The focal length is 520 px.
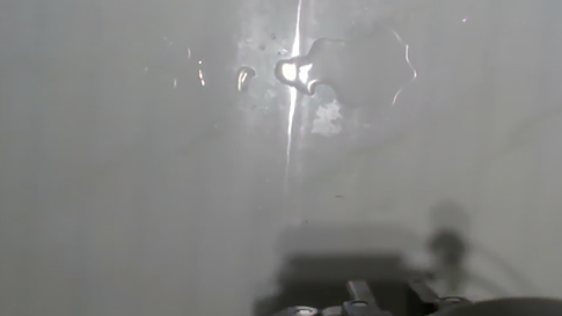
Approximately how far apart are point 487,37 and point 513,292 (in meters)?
0.210

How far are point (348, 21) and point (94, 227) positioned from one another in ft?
0.874

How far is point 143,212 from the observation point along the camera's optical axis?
0.433 meters

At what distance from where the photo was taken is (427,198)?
42.8 cm

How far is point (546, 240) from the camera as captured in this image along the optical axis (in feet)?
1.397

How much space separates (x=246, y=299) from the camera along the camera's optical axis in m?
0.432

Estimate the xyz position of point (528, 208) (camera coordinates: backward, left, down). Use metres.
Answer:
(-0.426, -0.204, 0.042)

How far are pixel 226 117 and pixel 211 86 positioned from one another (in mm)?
28

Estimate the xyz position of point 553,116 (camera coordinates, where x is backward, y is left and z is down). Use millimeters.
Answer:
(-424, -222, -34)

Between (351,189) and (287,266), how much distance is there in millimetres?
83

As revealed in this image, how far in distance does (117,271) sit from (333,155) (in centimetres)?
20.1

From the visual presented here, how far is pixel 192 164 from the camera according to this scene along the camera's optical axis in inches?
16.98

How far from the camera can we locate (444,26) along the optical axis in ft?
1.394

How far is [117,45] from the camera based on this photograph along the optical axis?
1.412ft

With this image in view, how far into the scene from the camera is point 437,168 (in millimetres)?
427

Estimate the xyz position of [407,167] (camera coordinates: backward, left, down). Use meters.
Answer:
(-0.428, -0.104, 0.008)

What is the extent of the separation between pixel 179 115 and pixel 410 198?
20.2 cm

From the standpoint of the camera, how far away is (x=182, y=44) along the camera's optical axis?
0.429 m
